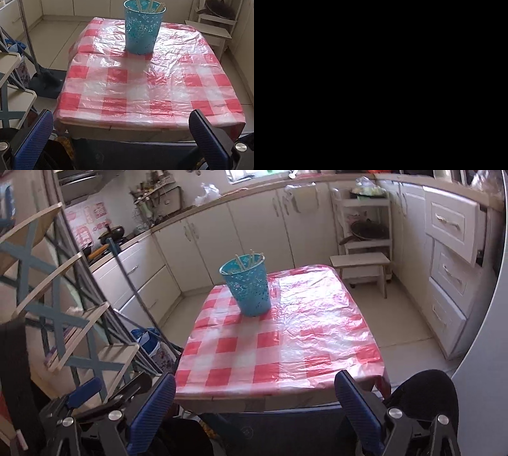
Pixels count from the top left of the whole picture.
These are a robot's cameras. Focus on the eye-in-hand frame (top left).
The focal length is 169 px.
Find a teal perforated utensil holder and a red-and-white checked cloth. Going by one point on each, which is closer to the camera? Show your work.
Teal perforated utensil holder: at (142, 28), depth ~ 49.4 cm
Red-and-white checked cloth: at (149, 88), depth ~ 44.9 cm
Compare the depths: 44.9 < 49.4
Closer: red-and-white checked cloth
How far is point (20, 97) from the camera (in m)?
0.500
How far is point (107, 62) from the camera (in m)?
0.526
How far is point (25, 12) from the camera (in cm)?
132.0
